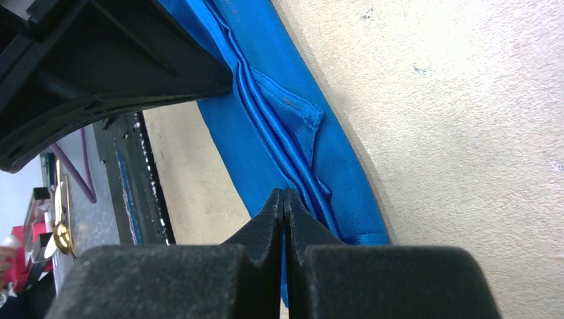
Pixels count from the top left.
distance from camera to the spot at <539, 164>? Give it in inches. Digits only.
3.5
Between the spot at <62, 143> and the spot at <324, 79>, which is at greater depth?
spot at <62, 143>
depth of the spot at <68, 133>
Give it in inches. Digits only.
5.7
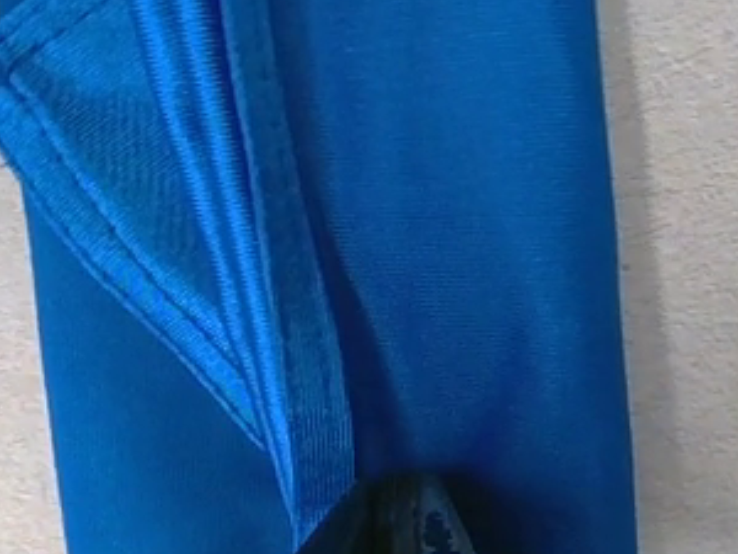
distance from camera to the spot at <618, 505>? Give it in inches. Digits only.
5.7
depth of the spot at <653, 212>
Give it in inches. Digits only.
5.3
